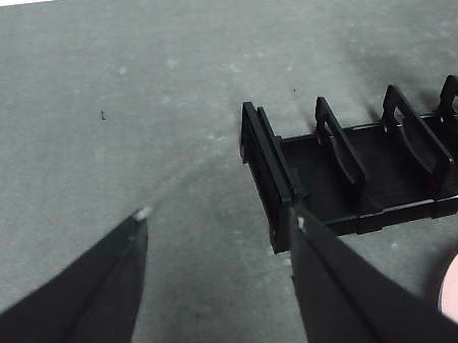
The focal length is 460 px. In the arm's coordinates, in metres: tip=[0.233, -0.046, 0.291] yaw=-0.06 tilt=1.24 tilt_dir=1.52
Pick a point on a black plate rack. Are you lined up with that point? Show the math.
Black plate rack: at (402, 167)
Where the gripper would land, going straight down: below the picture
Gap right in the picture ≈ 0.176 m
Gap up in the picture ≈ 0.249 m
Picture right, in the arm's axes = (cos(yaw), sin(yaw)) = (cos(-0.06), sin(-0.06)) = (0.998, -0.060)
Picture up, in the arm's axes = (-sin(yaw), cos(yaw)) = (0.060, 0.998)
Move = gap right · picture right + gap up · picture up = 0.176 · (0.998, -0.060) + 0.249 · (0.060, 0.998) = (0.191, 0.238) m
New position = tip + move = (0.233, -0.046) + (0.191, 0.238) = (0.424, 0.192) m
Distance to move = √(0.191² + 0.238²) = 0.305 m
Lined up (within 0.02 m)? 0.305 ≥ 0.02, so no
